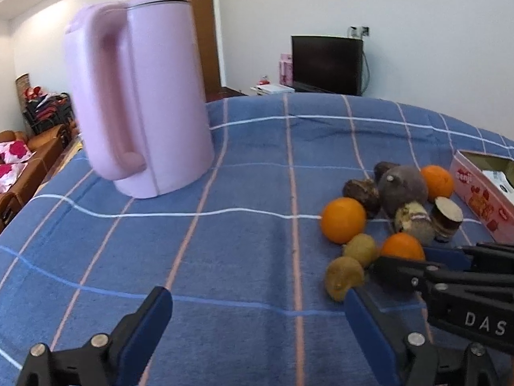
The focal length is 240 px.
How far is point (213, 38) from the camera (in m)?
3.173
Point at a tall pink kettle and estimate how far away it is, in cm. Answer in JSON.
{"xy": [132, 57], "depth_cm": 15.7}
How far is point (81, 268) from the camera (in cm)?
17.3
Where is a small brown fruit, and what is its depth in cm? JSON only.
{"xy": [345, 274], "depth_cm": 14.3}
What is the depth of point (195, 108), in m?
0.239
